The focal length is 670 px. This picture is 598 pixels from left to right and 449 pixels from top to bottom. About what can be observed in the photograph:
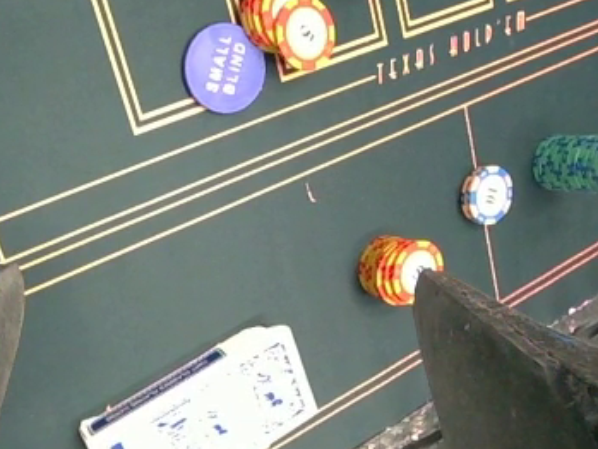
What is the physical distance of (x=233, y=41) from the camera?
0.355 m

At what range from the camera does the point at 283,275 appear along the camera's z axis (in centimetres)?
40.3

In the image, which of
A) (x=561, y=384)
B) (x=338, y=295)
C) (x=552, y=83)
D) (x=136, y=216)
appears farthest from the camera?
(x=552, y=83)

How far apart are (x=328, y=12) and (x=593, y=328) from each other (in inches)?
14.38

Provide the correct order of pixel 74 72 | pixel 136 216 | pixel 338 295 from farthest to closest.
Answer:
pixel 338 295 > pixel 136 216 > pixel 74 72

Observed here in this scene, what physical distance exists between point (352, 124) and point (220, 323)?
0.143 meters

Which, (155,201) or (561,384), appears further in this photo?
(155,201)

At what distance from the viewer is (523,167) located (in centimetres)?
49.9

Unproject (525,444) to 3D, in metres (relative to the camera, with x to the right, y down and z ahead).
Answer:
(0.032, 0.031, 0.100)

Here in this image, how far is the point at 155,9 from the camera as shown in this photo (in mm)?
332

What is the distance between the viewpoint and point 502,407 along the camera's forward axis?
108 millimetres

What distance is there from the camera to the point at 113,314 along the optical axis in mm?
349

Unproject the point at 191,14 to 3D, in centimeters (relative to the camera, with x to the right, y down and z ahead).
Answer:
(-5.6, -11.0, 34.3)

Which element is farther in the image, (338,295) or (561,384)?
(338,295)

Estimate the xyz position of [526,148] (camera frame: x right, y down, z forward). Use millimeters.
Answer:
(162, -55, 497)

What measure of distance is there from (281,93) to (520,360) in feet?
0.977

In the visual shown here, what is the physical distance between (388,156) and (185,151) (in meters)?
0.138

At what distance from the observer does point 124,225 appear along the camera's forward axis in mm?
344

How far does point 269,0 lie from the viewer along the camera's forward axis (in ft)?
1.144

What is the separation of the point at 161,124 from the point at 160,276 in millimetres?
82

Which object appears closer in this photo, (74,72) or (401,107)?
(74,72)

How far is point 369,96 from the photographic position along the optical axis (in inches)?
16.29

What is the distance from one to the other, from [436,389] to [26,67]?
0.820 ft
